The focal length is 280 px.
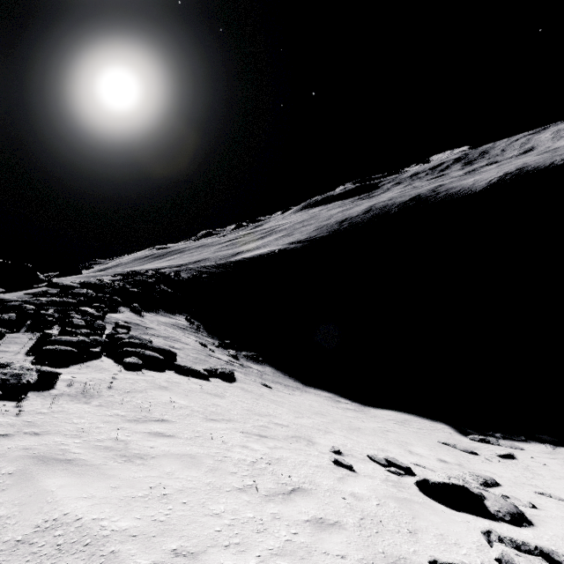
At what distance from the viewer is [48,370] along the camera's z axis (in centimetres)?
844

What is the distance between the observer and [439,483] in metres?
7.52

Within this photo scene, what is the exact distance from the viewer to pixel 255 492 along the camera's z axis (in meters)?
5.26

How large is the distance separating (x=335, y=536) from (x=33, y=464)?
482 cm

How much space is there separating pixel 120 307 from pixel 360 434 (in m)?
18.7

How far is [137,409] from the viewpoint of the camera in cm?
822

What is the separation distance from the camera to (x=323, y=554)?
3898 millimetres

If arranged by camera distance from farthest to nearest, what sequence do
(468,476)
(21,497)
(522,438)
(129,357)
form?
(522,438), (129,357), (468,476), (21,497)

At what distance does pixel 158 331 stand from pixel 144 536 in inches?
685

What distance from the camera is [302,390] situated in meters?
19.7

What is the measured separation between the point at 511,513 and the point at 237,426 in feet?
24.7

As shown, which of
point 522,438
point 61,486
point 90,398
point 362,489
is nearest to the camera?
point 61,486

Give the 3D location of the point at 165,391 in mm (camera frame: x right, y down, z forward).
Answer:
(-4234, 3979, 10227)

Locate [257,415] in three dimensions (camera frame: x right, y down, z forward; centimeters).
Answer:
(-96, 529, 1117)

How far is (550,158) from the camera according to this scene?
62.0 meters

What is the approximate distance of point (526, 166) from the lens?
206 feet

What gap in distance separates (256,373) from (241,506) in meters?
15.0

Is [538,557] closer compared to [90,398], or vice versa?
[538,557]

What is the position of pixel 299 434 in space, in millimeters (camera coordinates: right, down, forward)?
(621, 5528, 10195)

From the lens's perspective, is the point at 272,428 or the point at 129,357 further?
the point at 129,357

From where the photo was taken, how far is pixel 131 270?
3391 cm

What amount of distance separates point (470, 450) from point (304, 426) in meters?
10.1

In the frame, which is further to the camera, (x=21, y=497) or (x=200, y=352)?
(x=200, y=352)
